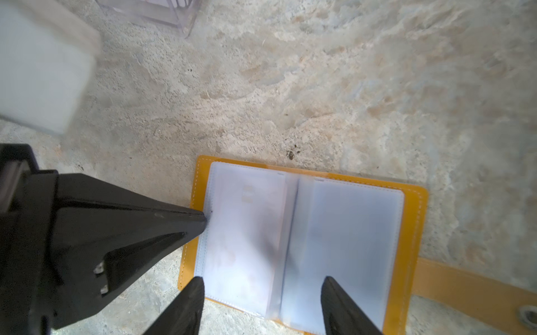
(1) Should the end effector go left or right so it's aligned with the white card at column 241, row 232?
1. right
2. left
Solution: 2
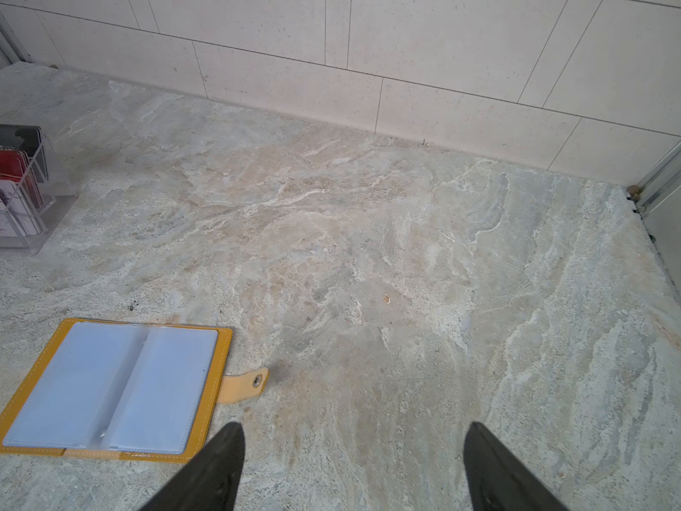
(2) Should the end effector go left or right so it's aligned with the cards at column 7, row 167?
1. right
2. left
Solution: 2
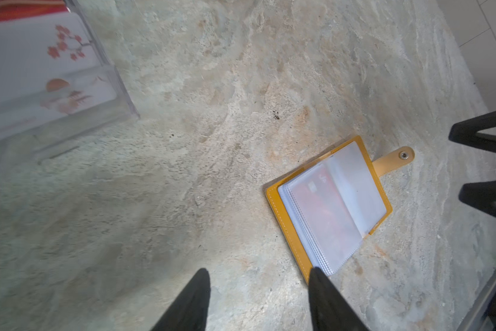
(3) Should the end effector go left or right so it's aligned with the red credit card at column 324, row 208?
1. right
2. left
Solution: 1
